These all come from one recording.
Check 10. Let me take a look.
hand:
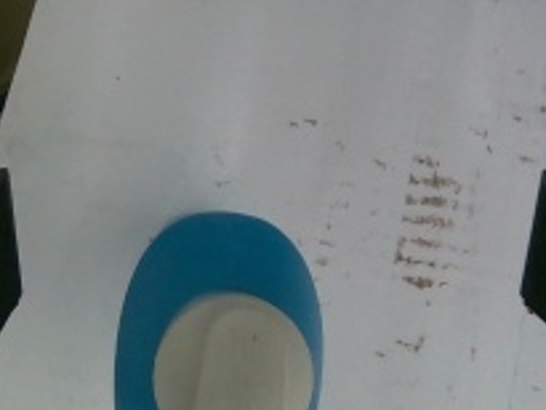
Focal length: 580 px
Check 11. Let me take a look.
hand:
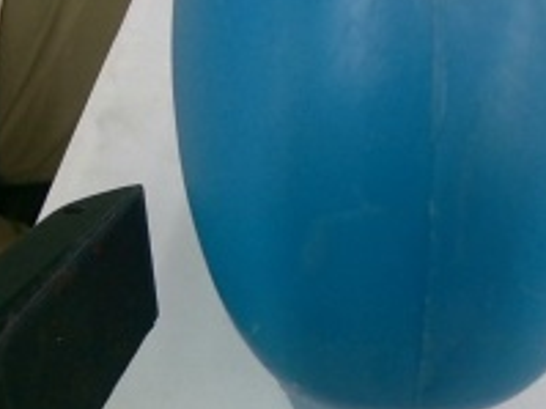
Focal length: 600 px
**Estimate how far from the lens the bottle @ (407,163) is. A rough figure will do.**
Close to 50 millimetres.

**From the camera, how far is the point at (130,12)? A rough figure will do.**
I'd say 272 millimetres.

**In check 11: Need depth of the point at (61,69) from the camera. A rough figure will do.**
393 millimetres.

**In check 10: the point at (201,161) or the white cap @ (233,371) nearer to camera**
The white cap @ (233,371) is closer to the camera.

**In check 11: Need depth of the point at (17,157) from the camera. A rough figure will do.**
Around 412 millimetres.

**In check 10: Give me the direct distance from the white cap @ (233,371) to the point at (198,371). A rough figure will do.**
Looks like 8 millimetres.

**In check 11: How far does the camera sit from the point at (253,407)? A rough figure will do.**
I'd say 202 millimetres.

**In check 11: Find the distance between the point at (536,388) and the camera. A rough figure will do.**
Somewhere near 193 millimetres.

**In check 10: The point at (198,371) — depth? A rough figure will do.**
It's roughly 114 millimetres from the lens.

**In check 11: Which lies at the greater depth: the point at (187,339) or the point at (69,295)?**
It's the point at (187,339).

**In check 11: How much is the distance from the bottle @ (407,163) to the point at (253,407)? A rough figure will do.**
My estimate is 168 millimetres.

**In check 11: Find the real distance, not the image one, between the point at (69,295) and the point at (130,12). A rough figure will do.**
Just about 223 millimetres.

